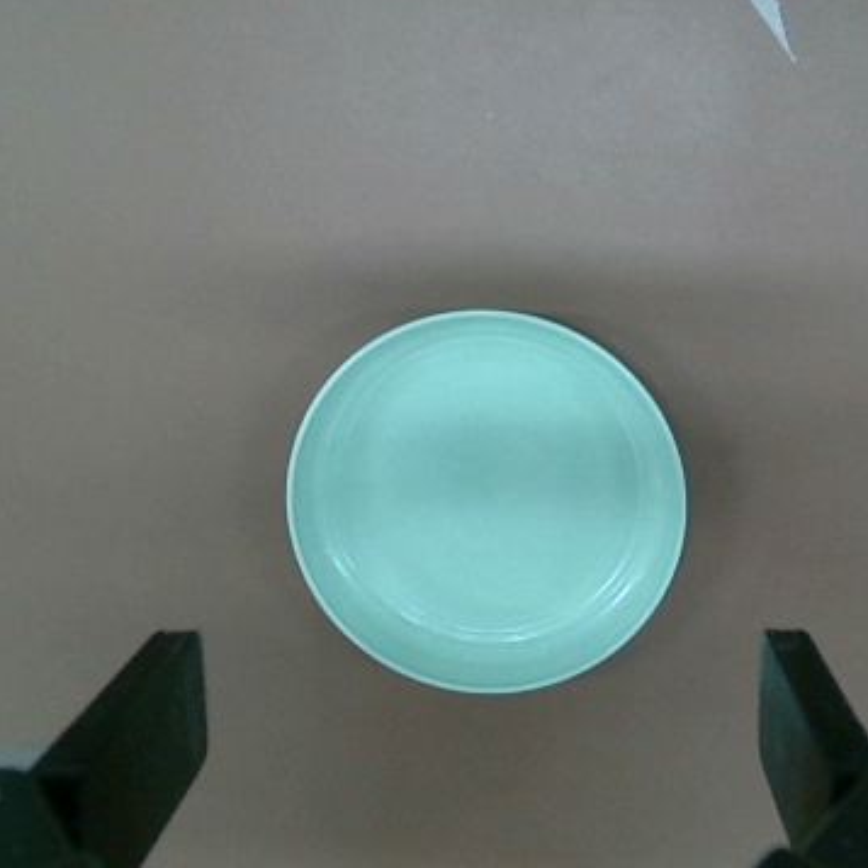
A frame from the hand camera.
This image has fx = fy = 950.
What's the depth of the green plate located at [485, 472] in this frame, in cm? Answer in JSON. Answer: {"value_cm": 48.6}
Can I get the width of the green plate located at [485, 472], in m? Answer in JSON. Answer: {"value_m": 0.198}
